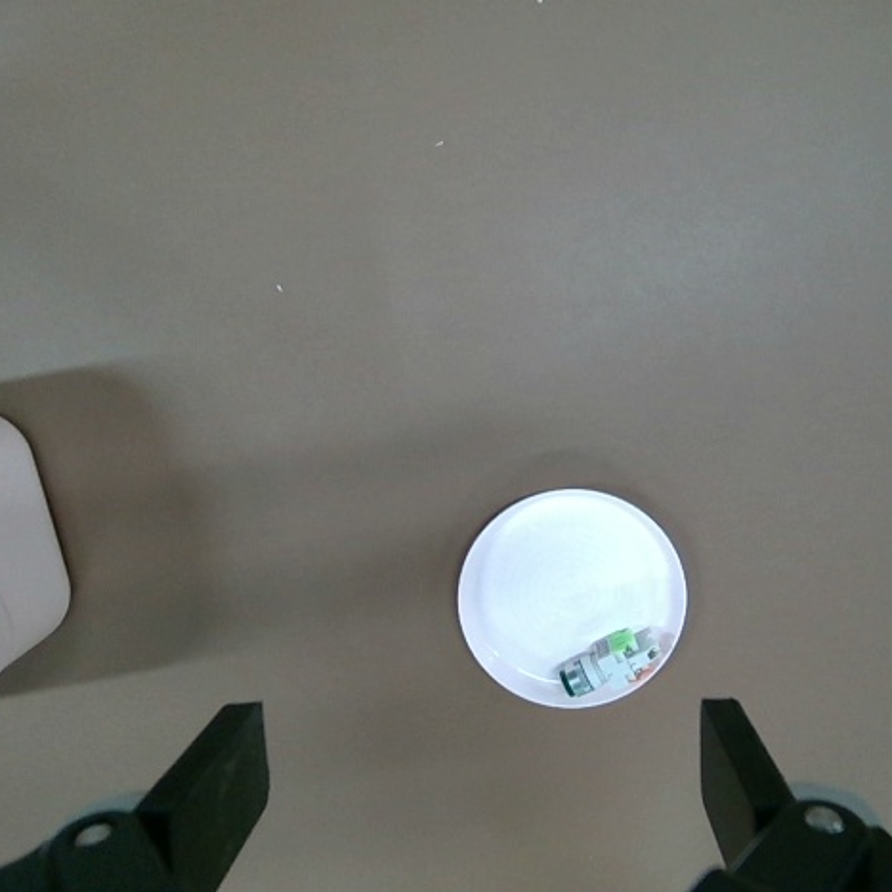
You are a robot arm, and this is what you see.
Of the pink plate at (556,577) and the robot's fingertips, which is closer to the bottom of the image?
The robot's fingertips.
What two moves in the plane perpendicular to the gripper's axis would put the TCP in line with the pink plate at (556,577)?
3.6 centimetres right, then 9.9 centimetres down.
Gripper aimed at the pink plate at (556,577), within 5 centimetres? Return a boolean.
False
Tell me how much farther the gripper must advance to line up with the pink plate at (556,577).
43.6 centimetres.
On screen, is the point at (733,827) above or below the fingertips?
Below.
